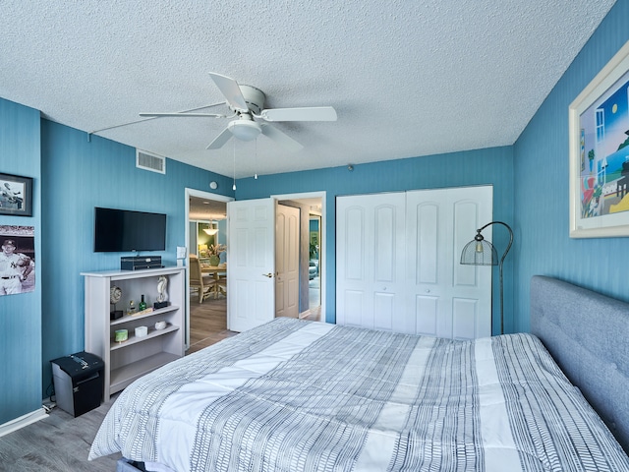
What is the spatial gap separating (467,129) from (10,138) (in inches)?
148

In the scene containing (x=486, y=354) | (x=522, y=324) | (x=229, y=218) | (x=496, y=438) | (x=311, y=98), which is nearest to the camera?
(x=496, y=438)

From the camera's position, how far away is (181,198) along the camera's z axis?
3707 mm

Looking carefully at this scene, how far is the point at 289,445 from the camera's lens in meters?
1.01

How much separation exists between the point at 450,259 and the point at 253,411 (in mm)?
2778

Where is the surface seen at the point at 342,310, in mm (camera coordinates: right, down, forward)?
(382, 1012, 3795)

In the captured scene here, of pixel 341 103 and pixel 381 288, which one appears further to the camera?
pixel 381 288

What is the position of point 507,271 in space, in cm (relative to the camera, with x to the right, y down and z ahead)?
(209, 39, 301)

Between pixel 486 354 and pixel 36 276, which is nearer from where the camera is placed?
pixel 486 354

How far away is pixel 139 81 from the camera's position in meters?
1.82

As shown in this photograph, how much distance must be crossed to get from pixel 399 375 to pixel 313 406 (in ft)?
1.90

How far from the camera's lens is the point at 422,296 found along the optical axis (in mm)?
3348

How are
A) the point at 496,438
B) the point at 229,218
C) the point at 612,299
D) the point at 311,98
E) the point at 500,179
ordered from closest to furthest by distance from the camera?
the point at 496,438
the point at 612,299
the point at 311,98
the point at 500,179
the point at 229,218

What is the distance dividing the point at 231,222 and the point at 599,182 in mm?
4107

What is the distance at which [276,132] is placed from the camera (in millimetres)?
2027

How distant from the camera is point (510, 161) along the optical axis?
9.93 ft

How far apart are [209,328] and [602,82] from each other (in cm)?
499

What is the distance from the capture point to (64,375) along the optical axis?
2.31 meters

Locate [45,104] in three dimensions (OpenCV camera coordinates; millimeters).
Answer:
(-2079, -1015, 2152)

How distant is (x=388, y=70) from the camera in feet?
5.54

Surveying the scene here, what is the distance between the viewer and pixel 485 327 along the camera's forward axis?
3.08m

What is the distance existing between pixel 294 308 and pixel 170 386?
3690 millimetres

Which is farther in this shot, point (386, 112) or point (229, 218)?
point (229, 218)
